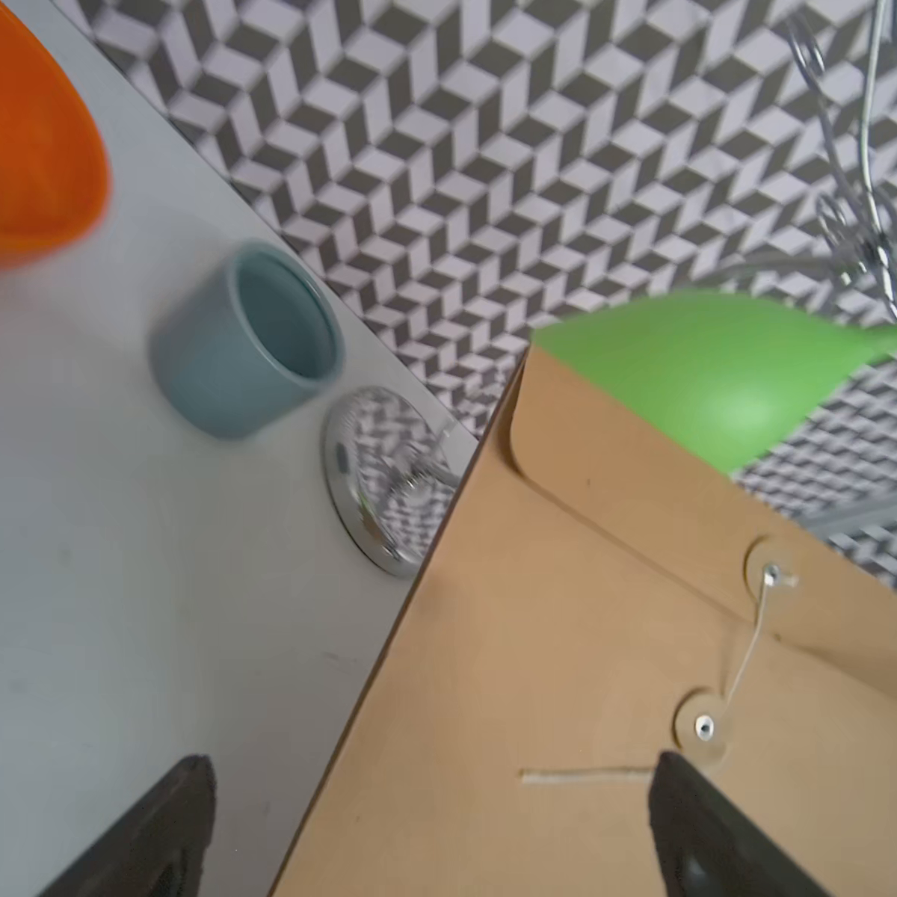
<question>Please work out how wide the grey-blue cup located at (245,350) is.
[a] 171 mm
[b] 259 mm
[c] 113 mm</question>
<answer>[c] 113 mm</answer>
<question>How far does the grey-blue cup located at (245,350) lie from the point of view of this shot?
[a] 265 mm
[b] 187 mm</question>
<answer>[a] 265 mm</answer>
